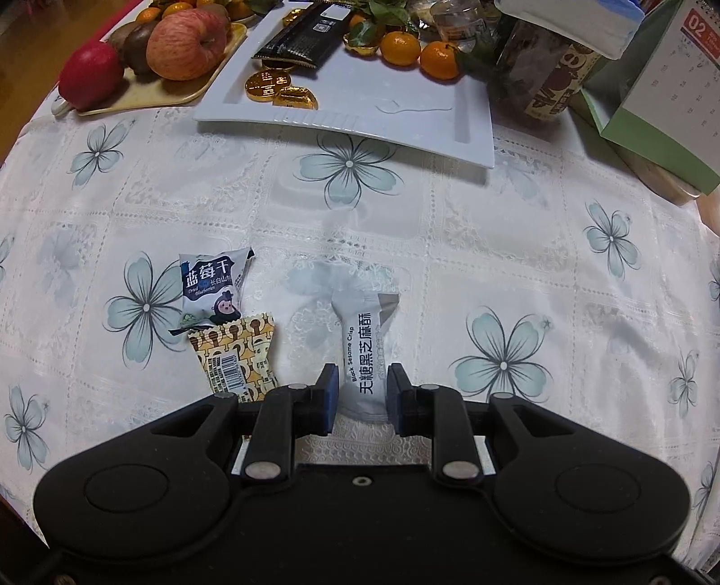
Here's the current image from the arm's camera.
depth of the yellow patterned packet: 17.6 centimetres
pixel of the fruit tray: column 135, row 101
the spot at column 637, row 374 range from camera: 21.8 centimetres
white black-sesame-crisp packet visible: Yes
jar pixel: column 549, row 77
